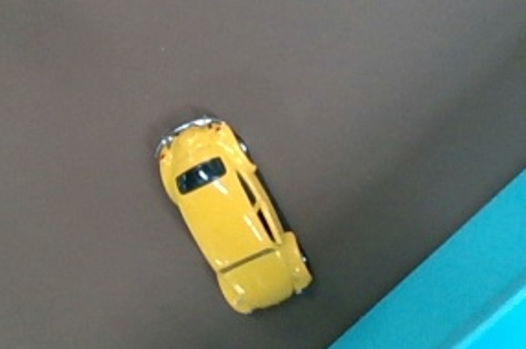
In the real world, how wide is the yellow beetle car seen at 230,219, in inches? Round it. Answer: Approx. 2 inches
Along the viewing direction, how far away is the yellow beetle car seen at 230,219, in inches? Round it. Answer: Approx. 14 inches
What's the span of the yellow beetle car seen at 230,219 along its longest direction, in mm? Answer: Approx. 107 millimetres
